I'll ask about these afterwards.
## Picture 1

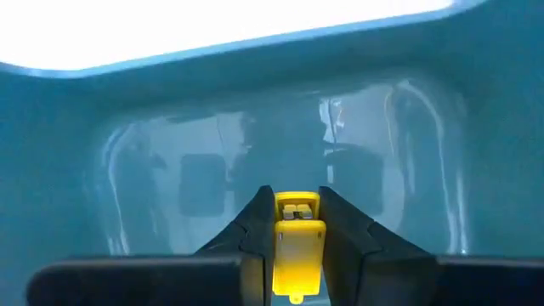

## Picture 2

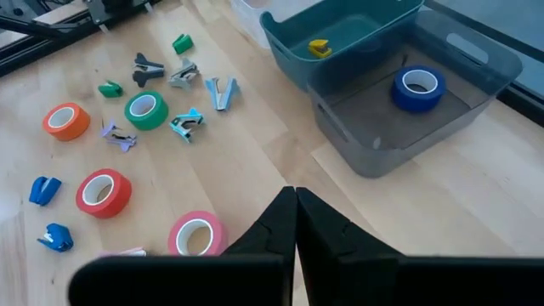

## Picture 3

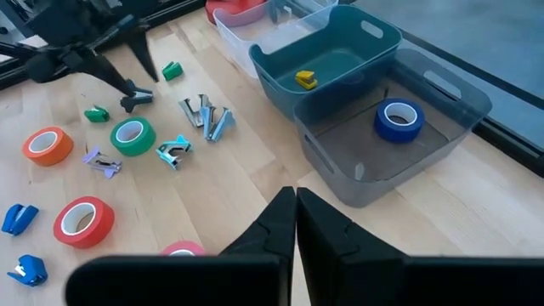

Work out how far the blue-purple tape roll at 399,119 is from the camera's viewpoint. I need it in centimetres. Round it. 39 cm
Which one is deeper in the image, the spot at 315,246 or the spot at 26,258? The spot at 26,258
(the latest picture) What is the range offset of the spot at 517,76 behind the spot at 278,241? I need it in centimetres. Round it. 144 cm
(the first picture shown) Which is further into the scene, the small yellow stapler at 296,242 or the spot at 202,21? The spot at 202,21
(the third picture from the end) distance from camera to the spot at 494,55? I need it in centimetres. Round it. 10 cm
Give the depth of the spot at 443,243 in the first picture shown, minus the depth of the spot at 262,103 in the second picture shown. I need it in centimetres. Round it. -28 cm
